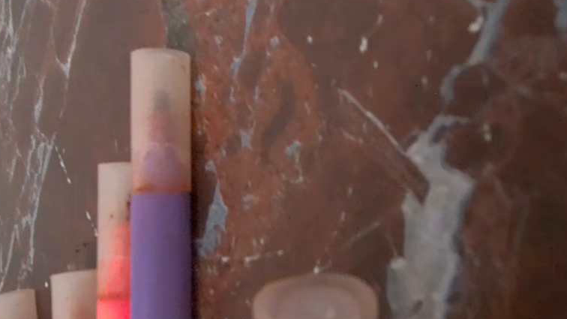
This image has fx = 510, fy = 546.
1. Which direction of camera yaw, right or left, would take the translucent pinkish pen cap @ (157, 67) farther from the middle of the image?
right
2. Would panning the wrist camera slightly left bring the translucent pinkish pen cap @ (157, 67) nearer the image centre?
yes
